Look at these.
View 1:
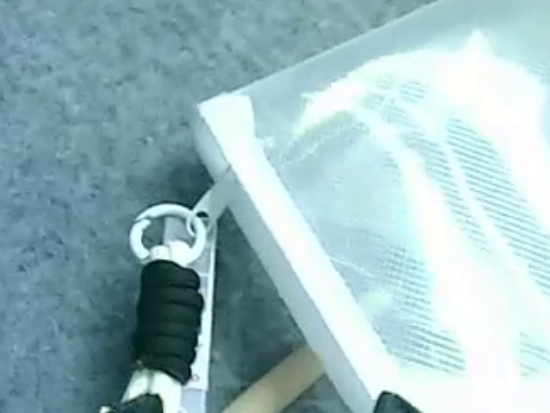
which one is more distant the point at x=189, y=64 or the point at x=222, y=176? The point at x=189, y=64.
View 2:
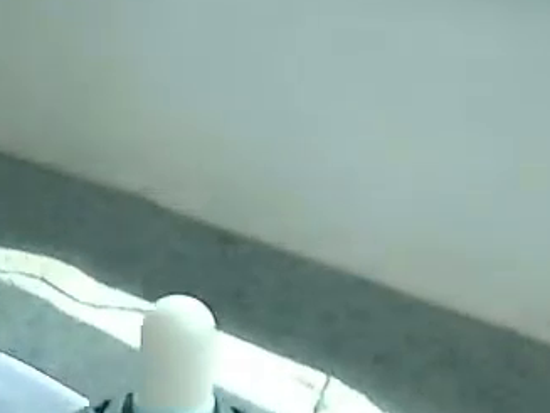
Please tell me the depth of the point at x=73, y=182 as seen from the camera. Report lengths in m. About 0.641 m.
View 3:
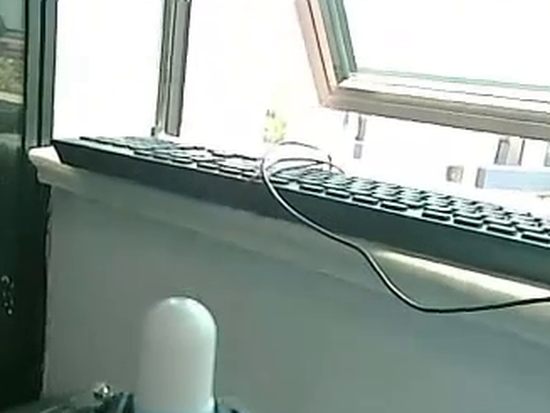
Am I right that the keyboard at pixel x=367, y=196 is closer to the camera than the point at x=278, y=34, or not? Yes.
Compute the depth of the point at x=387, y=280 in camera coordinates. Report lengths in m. About 0.447 m.
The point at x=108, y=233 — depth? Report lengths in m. About 0.695 m.
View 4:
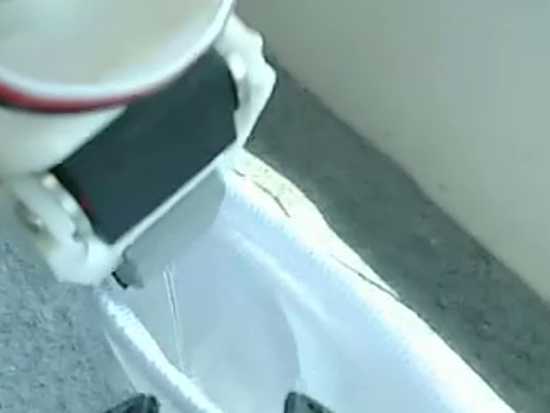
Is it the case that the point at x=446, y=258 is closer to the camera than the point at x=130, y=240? No.
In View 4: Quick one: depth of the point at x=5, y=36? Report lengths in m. About 0.105 m.
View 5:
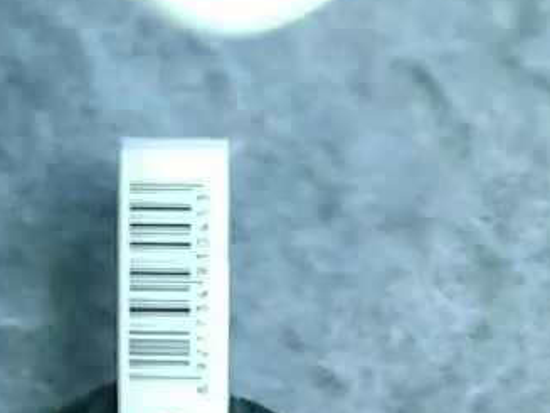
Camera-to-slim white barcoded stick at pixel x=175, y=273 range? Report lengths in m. About 0.105 m.
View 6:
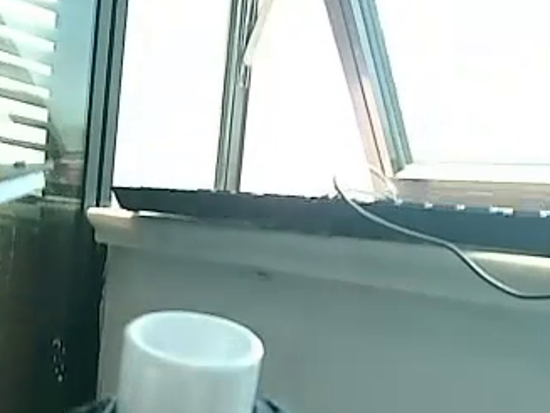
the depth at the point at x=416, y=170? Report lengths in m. About 1.000 m.
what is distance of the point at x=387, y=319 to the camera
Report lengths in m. About 0.509 m.
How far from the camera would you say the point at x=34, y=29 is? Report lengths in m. About 0.707 m.
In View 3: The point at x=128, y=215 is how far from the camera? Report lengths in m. About 0.671 m.
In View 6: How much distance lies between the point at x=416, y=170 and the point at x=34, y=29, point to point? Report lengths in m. About 0.514 m.
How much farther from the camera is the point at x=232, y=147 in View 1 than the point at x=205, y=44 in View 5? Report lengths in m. 0.086 m.
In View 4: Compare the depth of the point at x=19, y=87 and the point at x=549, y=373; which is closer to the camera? The point at x=19, y=87.
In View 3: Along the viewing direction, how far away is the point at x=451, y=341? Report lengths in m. About 0.485 m.
